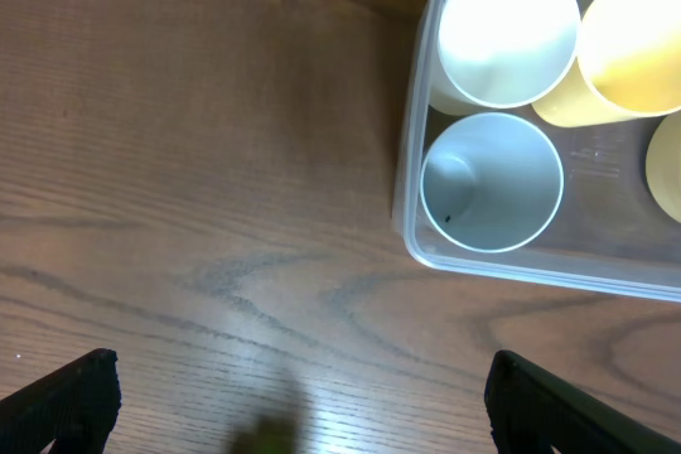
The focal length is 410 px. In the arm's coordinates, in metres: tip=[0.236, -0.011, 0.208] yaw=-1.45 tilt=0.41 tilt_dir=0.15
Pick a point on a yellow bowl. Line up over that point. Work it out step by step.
Yellow bowl: pixel (674, 145)
Where the gripper would land: (298, 259)
Error right in the image ≈ 0.249 m
Error up in the image ≈ 0.084 m
Image right, in the arm's axes = (cos(yaw), sin(yaw)) = (cos(-1.45), sin(-1.45)) = (0.121, -0.993)
Image up, in the arm's axes = (-sin(yaw), cos(yaw)) = (0.993, 0.121)
Move = error right × image right + error up × image up = 0.249 × (0.121, -0.993) + 0.084 × (0.993, 0.121) = (0.114, -0.237) m
Target = tip + move = (0.236, -0.011) + (0.114, -0.237) = (0.350, -0.248) m
Length of the move = √(0.114² + (-0.237)²) = 0.263 m
Lined up to begin with (within 0.02 m)? 0.263 ≥ 0.02, so no
